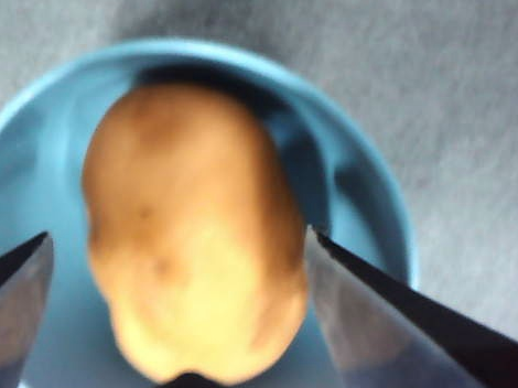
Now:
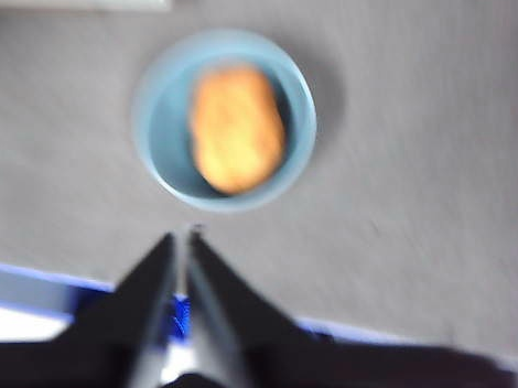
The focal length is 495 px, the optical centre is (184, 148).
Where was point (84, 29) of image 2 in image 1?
out of view
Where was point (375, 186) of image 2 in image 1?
hidden
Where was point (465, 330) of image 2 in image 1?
out of view
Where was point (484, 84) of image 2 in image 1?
out of view
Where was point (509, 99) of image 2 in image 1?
out of view
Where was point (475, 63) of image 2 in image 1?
out of view
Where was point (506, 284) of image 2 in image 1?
out of view
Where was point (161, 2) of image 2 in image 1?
out of view
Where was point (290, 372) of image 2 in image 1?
on the gripper
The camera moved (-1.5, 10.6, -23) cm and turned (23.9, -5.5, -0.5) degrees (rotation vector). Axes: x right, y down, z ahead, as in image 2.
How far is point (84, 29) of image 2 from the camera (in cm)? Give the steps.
Match in image 1: out of view, so can't triangulate
Depth by eye ≈ 44.8 cm
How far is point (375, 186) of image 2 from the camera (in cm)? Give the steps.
Match in image 1: hidden, so can't triangulate
Depth by eye ≈ 35.5 cm
